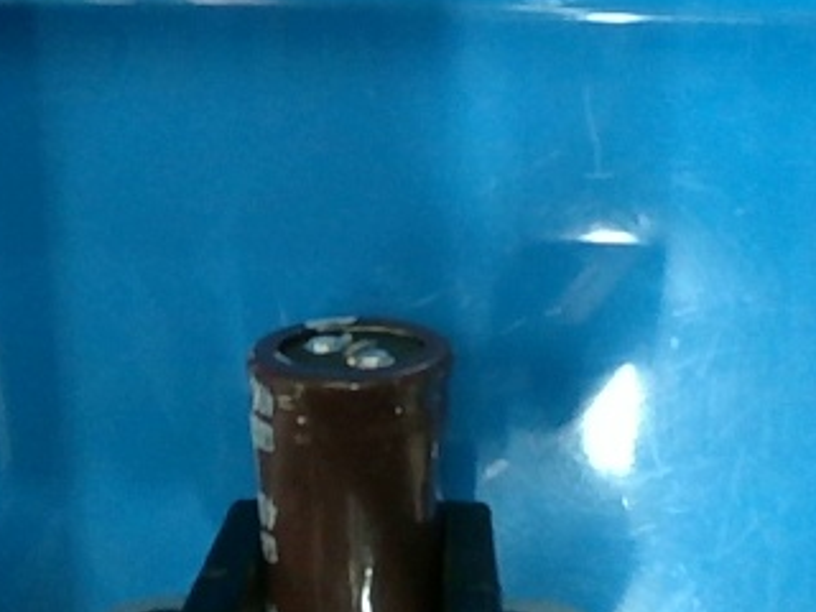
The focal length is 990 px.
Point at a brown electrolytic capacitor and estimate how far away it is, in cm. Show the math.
Pixel: (345, 391)
Opposite edges: (263, 549), (437, 549)
Apparent span = 437 - 263 = 174 px
Actual span ≈ 2.4 cm
Depth = focal length * actual span / apparent span = 990 * 2.4 / 174 = 13.7 cm
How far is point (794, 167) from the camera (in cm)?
15.1
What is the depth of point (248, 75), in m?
0.15
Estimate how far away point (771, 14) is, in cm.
14.4
